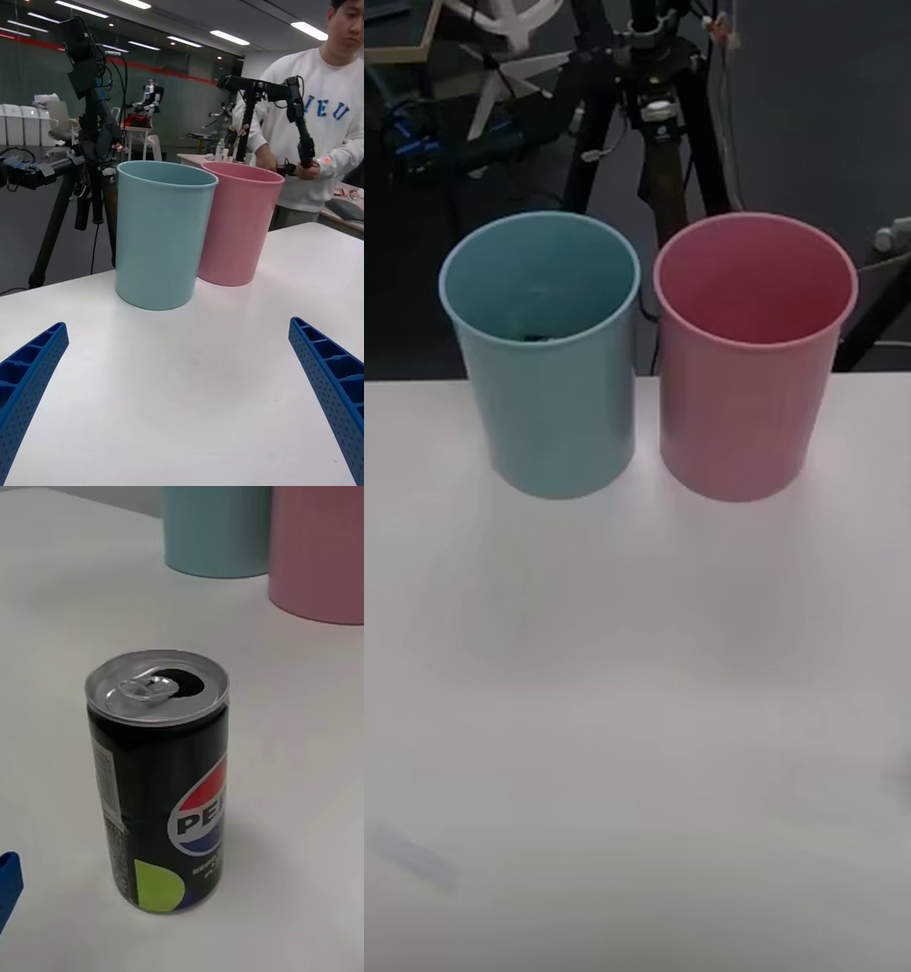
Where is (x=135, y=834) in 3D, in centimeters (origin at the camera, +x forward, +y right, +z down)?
(19.1, -1.8, 4.0)

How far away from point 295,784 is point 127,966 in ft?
0.45

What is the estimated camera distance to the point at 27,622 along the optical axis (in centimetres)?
48.0

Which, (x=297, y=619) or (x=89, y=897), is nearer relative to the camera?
(x=89, y=897)

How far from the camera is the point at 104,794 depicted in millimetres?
192

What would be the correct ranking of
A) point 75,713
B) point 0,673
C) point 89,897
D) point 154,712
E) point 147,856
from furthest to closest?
point 0,673, point 75,713, point 89,897, point 147,856, point 154,712

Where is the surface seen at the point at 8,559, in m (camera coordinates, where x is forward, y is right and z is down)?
(0.650, -0.225, -0.221)

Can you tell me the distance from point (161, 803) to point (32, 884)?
0.10 meters

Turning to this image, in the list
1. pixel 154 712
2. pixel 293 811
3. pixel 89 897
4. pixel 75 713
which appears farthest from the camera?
pixel 75 713

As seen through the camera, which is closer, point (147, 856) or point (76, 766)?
point (147, 856)

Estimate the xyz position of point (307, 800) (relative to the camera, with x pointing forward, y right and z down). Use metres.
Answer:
(0.276, 0.070, 0.040)

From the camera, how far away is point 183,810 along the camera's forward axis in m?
0.18

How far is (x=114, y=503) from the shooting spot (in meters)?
1.78

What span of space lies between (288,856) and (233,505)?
1.367ft

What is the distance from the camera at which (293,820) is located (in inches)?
10.38

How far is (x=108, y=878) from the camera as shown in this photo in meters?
0.24

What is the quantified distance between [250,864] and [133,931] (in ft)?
0.21

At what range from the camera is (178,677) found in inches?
7.35

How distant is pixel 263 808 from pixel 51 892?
11.6 centimetres

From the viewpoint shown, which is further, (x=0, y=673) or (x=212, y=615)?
(x=212, y=615)

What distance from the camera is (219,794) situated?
193mm

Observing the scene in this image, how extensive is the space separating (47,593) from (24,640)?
0.12 metres

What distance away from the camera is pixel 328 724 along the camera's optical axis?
33.5 cm
